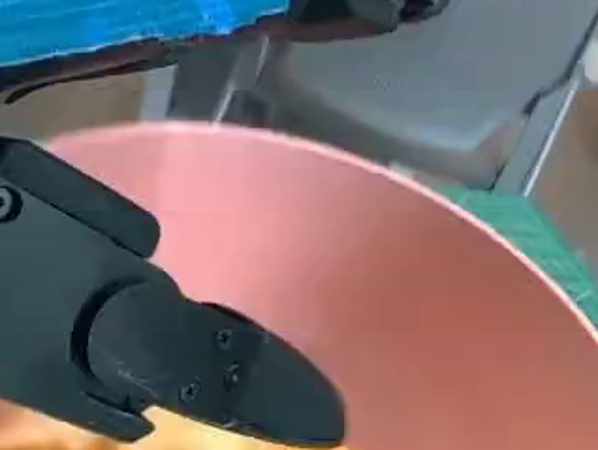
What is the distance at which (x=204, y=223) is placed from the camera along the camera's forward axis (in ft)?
0.800

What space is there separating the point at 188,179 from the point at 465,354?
0.346 ft

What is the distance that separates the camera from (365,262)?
0.844 feet

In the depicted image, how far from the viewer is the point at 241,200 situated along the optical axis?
0.247m

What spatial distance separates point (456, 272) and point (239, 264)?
7.2 cm

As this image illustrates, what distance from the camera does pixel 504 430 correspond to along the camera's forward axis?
9.00 inches

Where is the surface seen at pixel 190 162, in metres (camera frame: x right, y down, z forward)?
(-0.034, -0.020, 0.233)

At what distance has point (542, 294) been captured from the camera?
231 mm

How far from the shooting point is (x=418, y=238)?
0.251 meters

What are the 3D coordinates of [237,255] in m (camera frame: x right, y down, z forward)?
(-0.021, 0.010, 0.253)

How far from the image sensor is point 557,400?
8.69 inches

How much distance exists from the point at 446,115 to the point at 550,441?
89.3cm

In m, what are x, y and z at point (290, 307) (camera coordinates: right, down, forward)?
(-0.003, 0.028, 0.260)

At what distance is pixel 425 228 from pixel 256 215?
57 millimetres

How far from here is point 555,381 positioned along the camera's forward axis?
22.3 cm

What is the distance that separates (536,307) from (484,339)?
0.067ft

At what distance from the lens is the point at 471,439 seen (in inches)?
9.25
